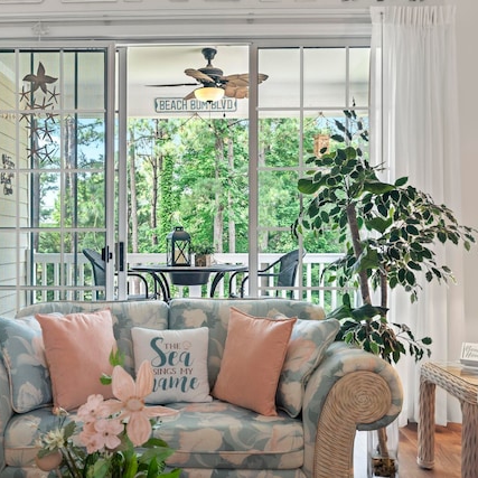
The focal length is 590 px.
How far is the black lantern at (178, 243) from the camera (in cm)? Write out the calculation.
Edges: (178, 226), (179, 266)
True size ≈ 35.5 cm
Size in the image = √((179 − 178)² + (266 − 226)²) = 40 px
Distance from the camera = focal length × true size / size in the image = 590 × 35.5 / 40 = 523.6 cm
